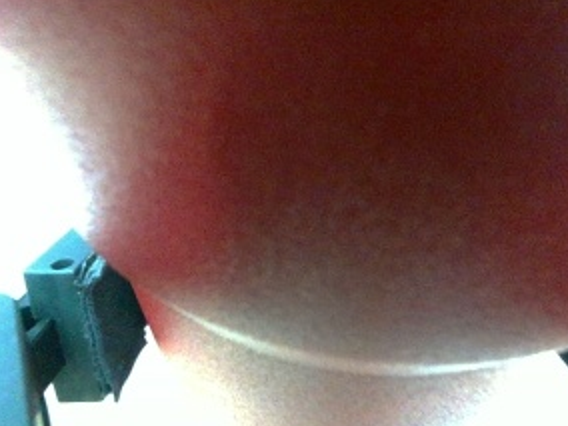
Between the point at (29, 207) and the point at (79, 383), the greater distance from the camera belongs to the point at (29, 207).
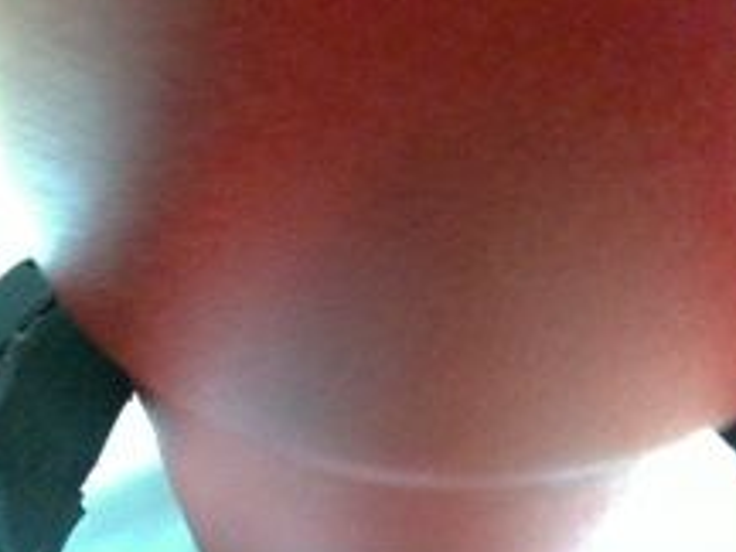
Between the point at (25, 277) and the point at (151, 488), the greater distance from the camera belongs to the point at (151, 488).
